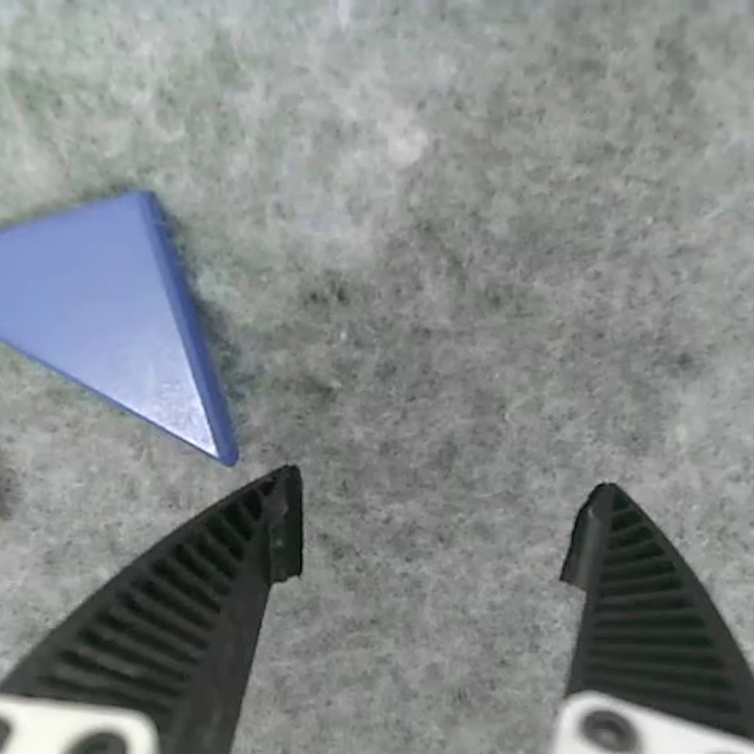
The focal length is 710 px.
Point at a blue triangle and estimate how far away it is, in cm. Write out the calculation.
Location: (79, 286)
Edge pixels: (56, 370), (150, 196)
Apparent size = √((150 - 56)² + (370 - 196)²) = 198 px
Actual size ≈ 3.4 cm
Distance = focal length · actual size / apparent size = 710 · 3.4 / 198 = 12.2 cm
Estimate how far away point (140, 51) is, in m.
0.123
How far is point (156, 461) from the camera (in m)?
0.134
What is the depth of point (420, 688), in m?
0.142
